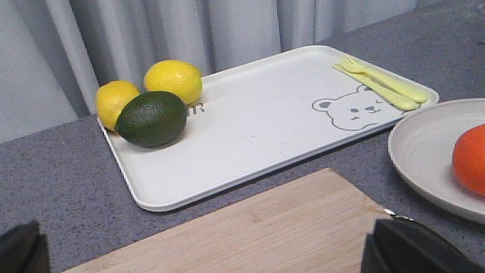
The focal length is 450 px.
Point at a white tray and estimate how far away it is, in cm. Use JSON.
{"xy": [277, 110], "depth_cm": 57.4}
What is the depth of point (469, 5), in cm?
80.7
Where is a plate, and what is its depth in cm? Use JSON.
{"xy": [420, 142], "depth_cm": 46.4}
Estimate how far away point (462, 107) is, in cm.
48.1
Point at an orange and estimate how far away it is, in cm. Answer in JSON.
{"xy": [473, 152], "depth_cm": 37.1}
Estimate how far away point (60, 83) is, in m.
0.637
